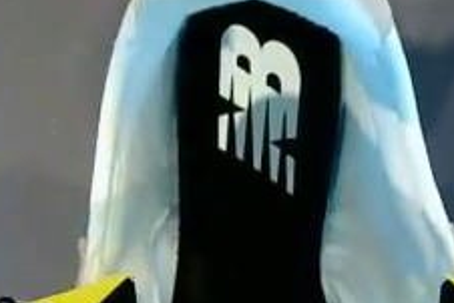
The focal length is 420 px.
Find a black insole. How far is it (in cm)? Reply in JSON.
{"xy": [258, 219], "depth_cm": 15.6}
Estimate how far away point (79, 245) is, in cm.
18.9
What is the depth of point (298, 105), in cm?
14.7
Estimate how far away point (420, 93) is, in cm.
19.6
